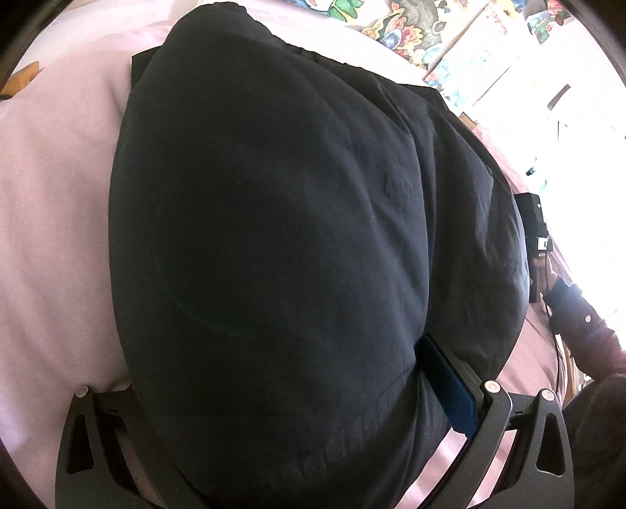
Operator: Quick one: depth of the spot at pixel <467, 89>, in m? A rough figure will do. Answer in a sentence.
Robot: The spot at pixel <467, 89> lies at roughly 0.50 m from the camera.
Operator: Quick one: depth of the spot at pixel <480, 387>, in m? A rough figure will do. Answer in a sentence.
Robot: The spot at pixel <480, 387> lies at roughly 0.06 m from the camera.
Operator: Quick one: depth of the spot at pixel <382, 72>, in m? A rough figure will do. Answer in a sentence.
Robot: The spot at pixel <382, 72> lies at roughly 0.41 m from the camera.
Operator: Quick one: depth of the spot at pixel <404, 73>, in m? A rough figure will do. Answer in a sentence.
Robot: The spot at pixel <404, 73> lies at roughly 0.42 m from the camera.
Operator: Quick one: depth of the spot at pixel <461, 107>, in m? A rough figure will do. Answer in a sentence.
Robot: The spot at pixel <461, 107> lies at roughly 0.58 m from the camera.
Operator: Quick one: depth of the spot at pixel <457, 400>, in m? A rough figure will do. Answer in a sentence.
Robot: The spot at pixel <457, 400> lies at roughly 0.07 m from the camera.
